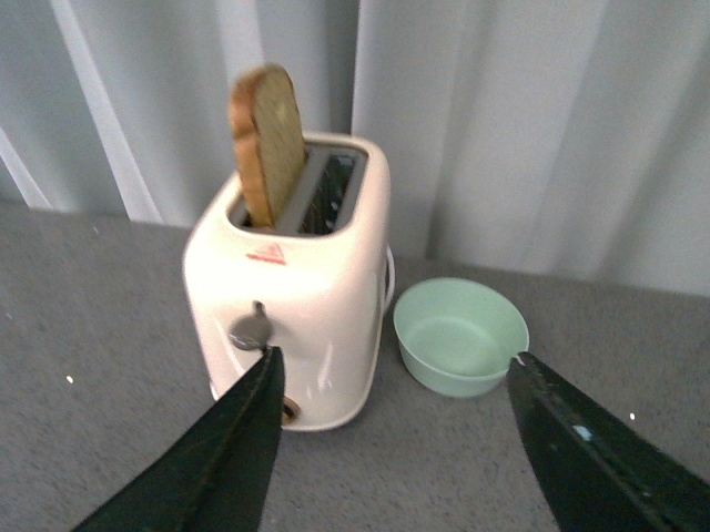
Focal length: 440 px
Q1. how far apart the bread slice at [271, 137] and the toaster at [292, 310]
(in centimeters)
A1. approx 13.0 cm

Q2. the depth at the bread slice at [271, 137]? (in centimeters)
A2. Maybe 31.1 cm.

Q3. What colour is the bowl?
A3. The bowl is pale green.

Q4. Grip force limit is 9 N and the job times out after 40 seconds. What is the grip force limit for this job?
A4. 9 N

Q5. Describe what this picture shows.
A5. A gripper's two dark fingers reach over a grey surface towards a toaster with bread sticking out of it and a bowl beside it, with a curtain behind.

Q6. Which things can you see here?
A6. I can see a toaster, a slice of bread, a bowl, a curtain and two dark gripper fingers.

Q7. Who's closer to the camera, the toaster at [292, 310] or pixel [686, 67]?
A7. Pretty sure it's the toaster at [292, 310].

